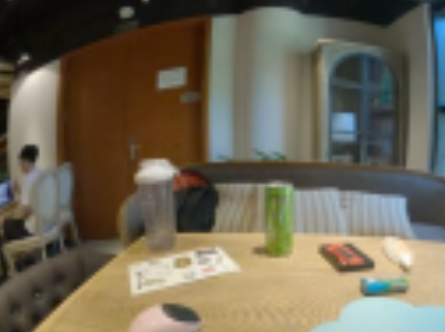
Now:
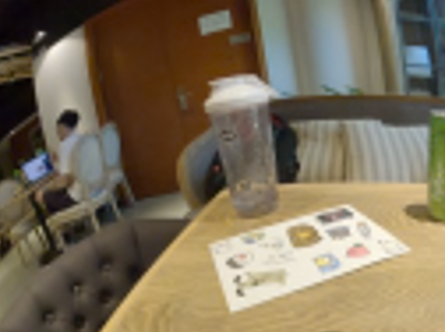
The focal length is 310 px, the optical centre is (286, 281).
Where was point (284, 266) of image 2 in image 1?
[165, 276]
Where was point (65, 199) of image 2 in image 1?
[21, 230]
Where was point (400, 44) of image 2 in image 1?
[330, 110]
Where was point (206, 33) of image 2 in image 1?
[162, 88]
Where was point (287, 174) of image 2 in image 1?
[203, 227]
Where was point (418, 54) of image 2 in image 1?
[345, 121]
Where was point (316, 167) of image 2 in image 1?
[228, 223]
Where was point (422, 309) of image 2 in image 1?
[230, 295]
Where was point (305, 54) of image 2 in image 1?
[244, 118]
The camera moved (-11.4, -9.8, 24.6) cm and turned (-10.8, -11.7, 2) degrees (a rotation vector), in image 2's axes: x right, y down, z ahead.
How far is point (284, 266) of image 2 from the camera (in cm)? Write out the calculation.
In image 1: (165, 276)
Lens distortion: too large to triangulate
Depth ≈ 35.6 cm
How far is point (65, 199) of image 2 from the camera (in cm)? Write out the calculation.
In image 1: (21, 230)
Lens distortion: too large to triangulate
Depth ≈ 189.2 cm
